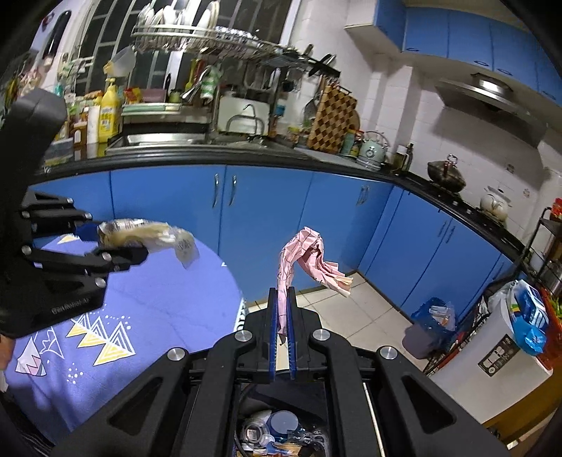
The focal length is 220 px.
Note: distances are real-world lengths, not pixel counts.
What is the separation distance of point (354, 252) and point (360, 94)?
4.076ft

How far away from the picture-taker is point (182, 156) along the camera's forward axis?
0.551 m

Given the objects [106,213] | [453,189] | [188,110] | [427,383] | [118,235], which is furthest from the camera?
[453,189]

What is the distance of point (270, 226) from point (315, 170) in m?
0.295

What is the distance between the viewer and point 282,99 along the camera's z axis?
109.5 centimetres

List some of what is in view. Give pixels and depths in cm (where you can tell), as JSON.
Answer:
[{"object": "black trash bin", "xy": [281, 432]}, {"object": "crumpled pink wrapper", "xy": [305, 256], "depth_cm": 13.2}, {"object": "blue bag", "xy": [428, 327], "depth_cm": 86.7}, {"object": "white appliance", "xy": [492, 355]}]

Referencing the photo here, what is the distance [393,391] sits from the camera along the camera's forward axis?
0.153ft

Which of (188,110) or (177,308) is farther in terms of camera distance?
(188,110)

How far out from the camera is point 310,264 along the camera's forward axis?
130 millimetres

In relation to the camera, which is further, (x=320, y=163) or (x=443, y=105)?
(x=443, y=105)

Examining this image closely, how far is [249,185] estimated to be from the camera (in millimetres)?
727

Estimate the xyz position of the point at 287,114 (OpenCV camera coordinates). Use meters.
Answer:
(0.038, -0.759, 1.172)

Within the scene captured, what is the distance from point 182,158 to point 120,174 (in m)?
0.195

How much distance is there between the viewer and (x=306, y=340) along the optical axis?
0.255 feet

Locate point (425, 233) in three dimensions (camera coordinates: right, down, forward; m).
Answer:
(0.860, -0.028, 1.072)

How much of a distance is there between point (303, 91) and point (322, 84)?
5.57 inches

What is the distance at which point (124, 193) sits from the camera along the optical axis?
1.648 feet

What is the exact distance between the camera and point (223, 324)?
1.076 feet
